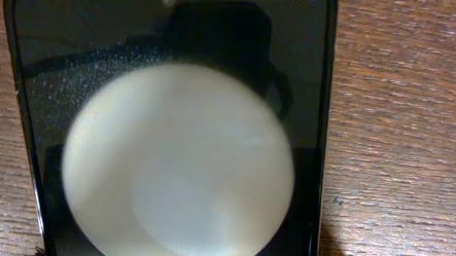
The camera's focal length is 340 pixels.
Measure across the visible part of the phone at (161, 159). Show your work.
True span ≈ 7.6 cm
Edges: (29, 159), (323, 159)
Apparent span = 323 − 29 = 294 px
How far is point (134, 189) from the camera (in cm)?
8.1
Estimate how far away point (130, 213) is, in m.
0.08
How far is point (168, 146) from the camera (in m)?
0.08
